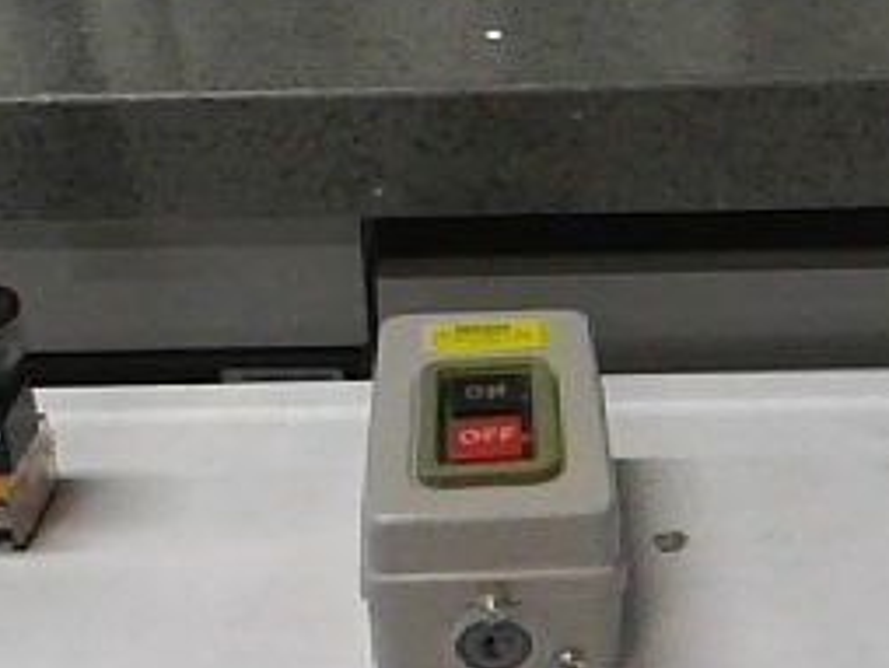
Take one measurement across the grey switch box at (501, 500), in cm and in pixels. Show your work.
Physical size ≈ 5.8 cm
Opposite edges: (361, 507), (624, 495)
Apparent size = √((624 − 361)² + (507 − 495)²) = 263 px
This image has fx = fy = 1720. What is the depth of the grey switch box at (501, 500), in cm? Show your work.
Distance from the camera = focal length × physical size / apparent size = 1720 × 5.8 / 263 = 37.9 cm
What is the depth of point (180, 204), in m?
0.504
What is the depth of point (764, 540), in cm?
45.0
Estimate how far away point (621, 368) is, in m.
0.541
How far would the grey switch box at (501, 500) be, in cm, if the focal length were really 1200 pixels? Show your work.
Distance from the camera = focal length × physical size / apparent size = 1200 × 5.8 / 263 = 26.5 cm
